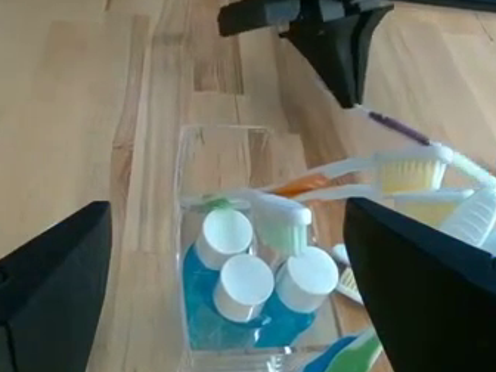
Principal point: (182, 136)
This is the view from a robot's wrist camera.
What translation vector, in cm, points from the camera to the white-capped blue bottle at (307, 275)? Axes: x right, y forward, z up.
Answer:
4.9, 20.1, -6.0
